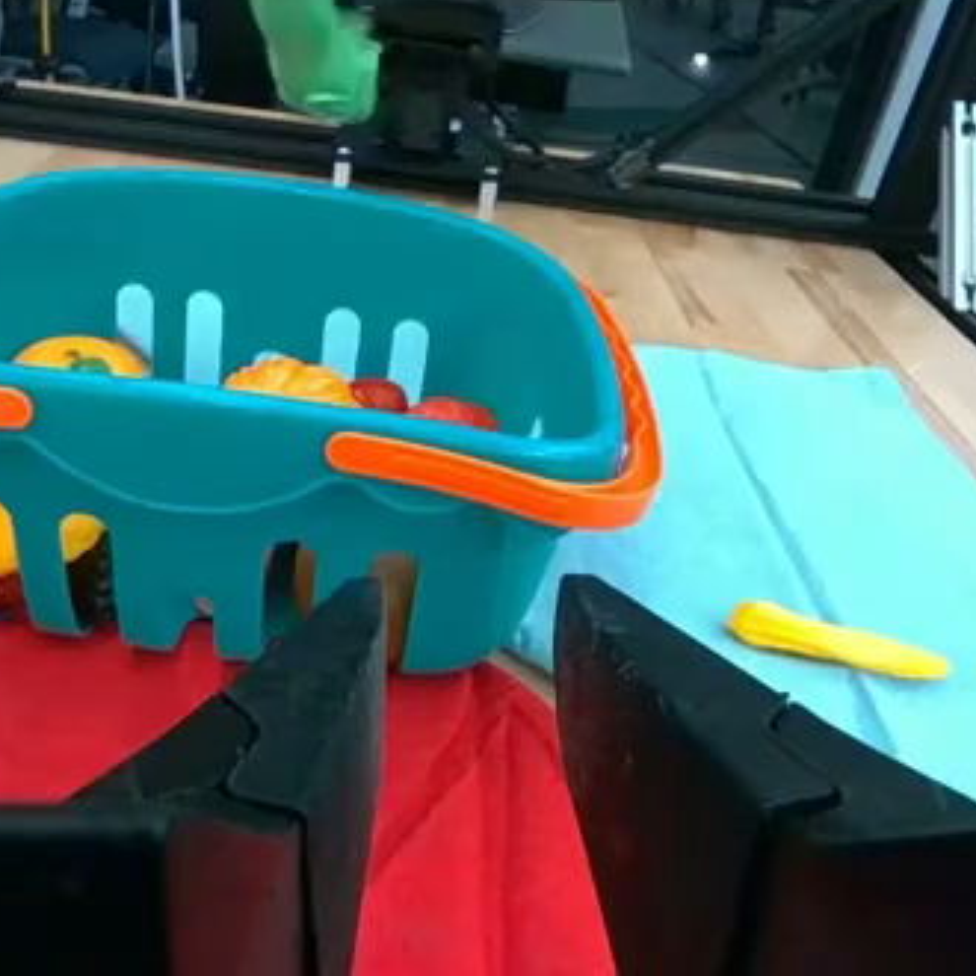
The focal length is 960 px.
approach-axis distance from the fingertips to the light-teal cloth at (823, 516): 266 millimetres
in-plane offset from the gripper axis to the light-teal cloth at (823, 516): 169 millimetres to the right, then 103 millimetres down
